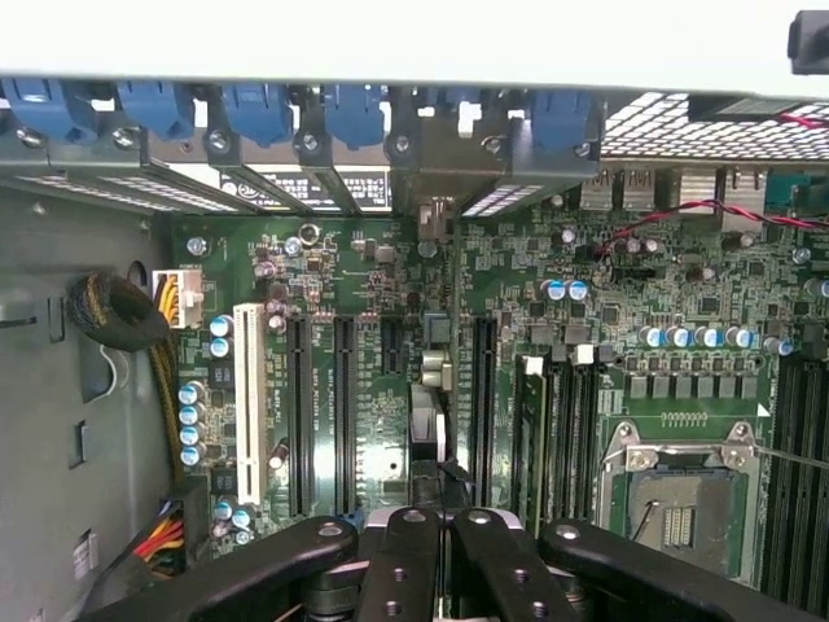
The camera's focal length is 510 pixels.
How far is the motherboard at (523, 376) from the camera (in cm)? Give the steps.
Physical size ~ 27.4 cm
Edges: (180, 356), (779, 391)
Apparent size = sqrt((779 - 180)**2 + (391 - 356)**2) = 600 px
Distance = focal length * physical size / apparent size = 510 * 27.4 / 600 = 23.3 cm
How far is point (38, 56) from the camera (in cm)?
7.0
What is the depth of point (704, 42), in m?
0.073
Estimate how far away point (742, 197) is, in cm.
19.7
